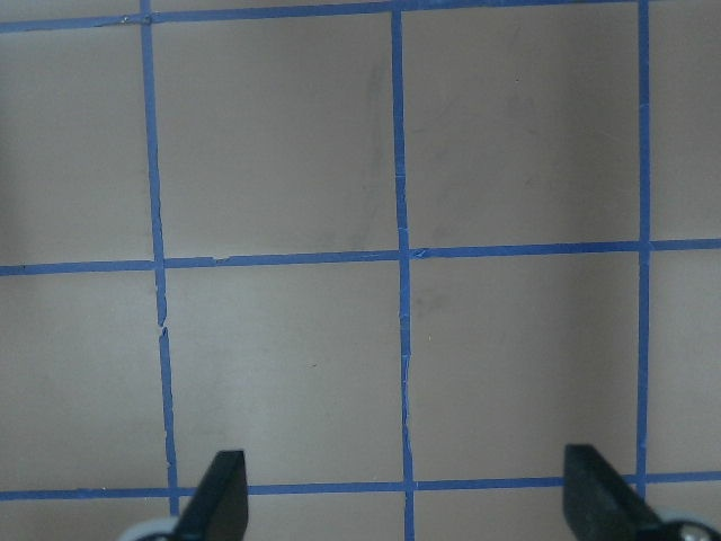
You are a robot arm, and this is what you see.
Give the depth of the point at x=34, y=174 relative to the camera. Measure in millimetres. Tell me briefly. About 518 mm.
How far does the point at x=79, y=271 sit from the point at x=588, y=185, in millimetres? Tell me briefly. 513 mm or so.
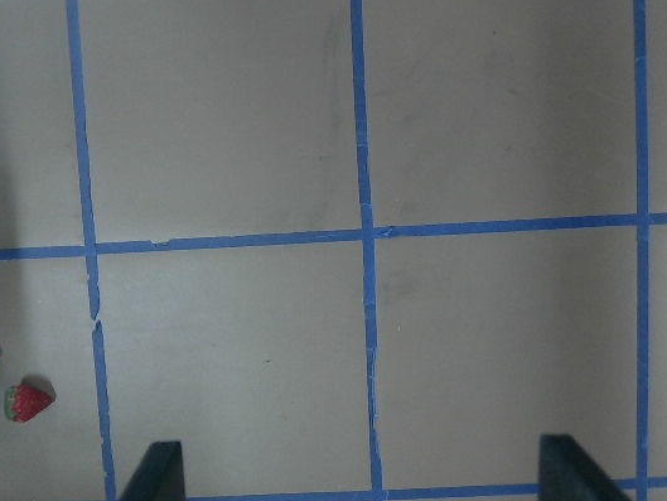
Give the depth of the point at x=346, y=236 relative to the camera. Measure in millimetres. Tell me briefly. About 514 mm.
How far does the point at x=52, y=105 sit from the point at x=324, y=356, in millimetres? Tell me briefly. 324 mm or so.
